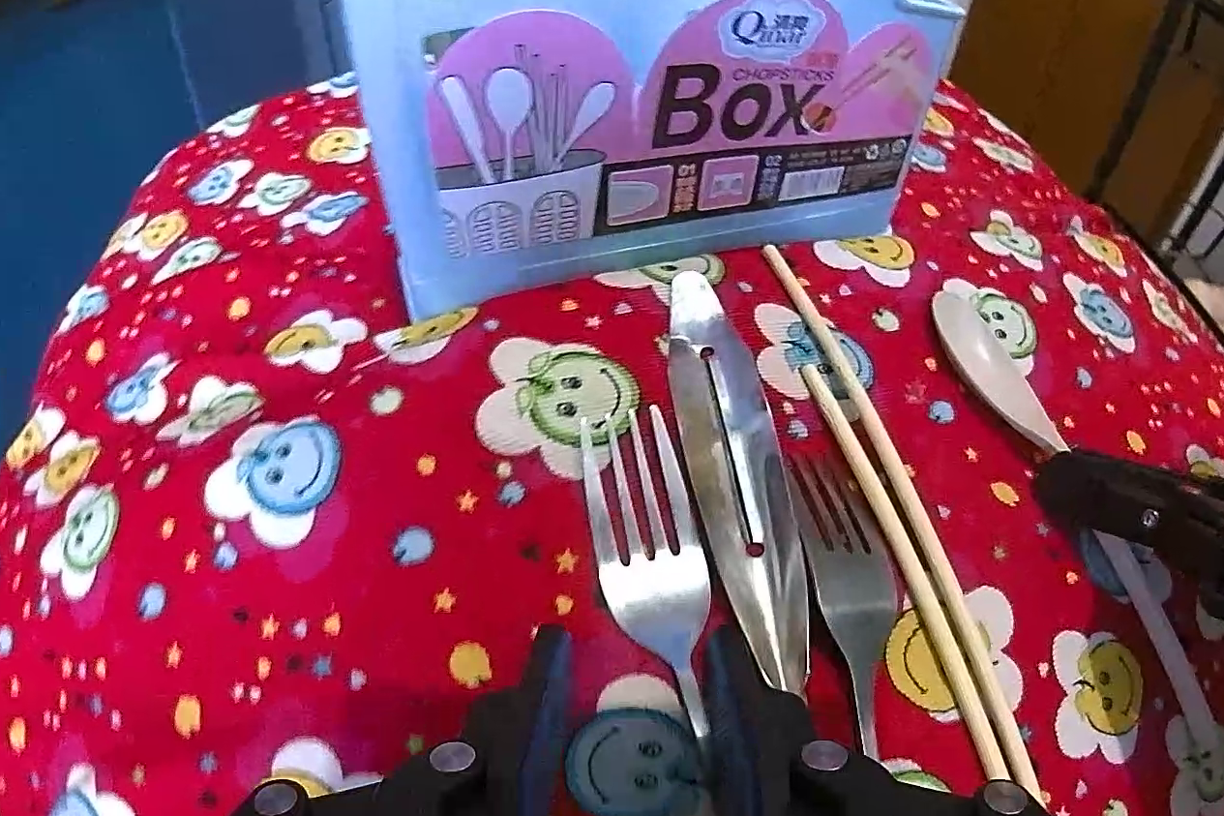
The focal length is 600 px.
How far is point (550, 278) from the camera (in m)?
0.168
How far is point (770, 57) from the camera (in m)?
0.125
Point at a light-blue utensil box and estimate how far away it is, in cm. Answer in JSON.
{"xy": [616, 50], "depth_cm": 11.3}
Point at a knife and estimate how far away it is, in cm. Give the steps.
Location: (724, 417)
Endpoints: (695, 495), (785, 472)
Size in pixels = sqrt((785 - 695)**2 + (495 - 472)**2) = 93 px
True size ~ 2.1 cm
Depth = focal length * true size / size in pixels = 600 * 2.1 / 93 = 13.5 cm
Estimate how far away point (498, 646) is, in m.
0.122
